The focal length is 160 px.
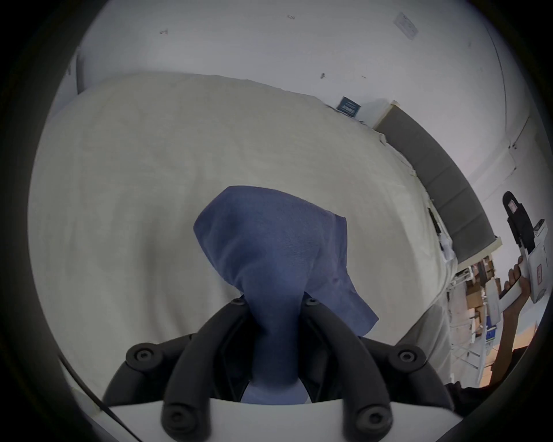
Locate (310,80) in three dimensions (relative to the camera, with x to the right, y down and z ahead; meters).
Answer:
(0.205, -0.879, 0.756)

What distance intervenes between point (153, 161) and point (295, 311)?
11.28 inches

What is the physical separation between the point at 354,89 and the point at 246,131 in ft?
3.479

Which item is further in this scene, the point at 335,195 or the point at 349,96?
the point at 349,96

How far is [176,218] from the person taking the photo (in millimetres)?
183

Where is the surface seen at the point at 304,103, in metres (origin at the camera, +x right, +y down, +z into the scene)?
(0.135, -0.587, 0.666)

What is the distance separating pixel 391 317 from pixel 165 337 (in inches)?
14.50

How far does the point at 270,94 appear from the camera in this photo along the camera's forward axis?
0.574 metres

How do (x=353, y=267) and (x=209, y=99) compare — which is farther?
(x=209, y=99)

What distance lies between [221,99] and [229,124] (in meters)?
0.171

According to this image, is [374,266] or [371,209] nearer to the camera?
[374,266]

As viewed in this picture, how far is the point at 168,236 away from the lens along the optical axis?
169mm

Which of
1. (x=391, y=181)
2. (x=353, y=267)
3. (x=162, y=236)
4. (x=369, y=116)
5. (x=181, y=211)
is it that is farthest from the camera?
(x=369, y=116)

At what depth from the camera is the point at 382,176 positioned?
0.511 metres

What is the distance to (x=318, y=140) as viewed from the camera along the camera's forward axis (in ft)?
1.456

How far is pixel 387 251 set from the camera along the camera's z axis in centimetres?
31.9

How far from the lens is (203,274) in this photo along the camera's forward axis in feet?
0.548

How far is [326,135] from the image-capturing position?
497 millimetres

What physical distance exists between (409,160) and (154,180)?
4.043 ft

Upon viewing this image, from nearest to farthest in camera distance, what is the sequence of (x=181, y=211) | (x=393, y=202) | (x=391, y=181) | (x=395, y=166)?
(x=181, y=211) → (x=393, y=202) → (x=391, y=181) → (x=395, y=166)

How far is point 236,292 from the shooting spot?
17.0cm

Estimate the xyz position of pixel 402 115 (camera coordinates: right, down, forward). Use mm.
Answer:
(897, -760, 769)

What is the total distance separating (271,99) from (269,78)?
0.404m
